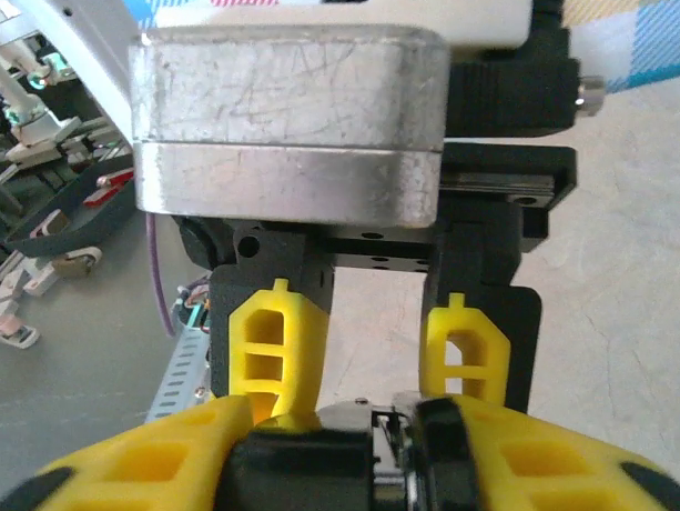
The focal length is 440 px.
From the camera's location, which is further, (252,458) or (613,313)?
(613,313)

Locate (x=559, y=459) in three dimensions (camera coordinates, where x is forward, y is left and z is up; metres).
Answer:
(0.071, -0.036, -0.033)

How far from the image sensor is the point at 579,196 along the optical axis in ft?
1.457

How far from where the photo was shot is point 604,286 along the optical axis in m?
0.359

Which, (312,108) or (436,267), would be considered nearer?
(312,108)

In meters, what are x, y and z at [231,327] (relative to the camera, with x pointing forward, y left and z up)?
(0.116, 0.029, -0.019)

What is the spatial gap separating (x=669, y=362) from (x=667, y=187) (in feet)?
0.660

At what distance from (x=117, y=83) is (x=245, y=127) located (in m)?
0.322

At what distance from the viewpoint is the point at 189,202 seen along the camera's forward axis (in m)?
0.057

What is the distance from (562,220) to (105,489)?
0.450m

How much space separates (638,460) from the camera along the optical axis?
65mm

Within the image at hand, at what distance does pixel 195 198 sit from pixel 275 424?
4.7 cm

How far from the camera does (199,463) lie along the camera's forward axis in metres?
0.066

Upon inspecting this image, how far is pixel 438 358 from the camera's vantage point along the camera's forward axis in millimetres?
109

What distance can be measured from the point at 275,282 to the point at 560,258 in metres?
0.353

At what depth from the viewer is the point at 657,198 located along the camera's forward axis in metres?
0.410

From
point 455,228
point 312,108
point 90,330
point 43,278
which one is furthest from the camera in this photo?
point 43,278

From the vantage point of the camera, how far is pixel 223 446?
0.073 meters

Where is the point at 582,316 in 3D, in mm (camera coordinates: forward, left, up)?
(345, -192, -48)

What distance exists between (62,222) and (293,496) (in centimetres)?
85.7

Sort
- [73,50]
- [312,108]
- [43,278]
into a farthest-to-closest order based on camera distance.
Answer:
[43,278], [73,50], [312,108]

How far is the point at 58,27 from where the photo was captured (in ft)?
0.966
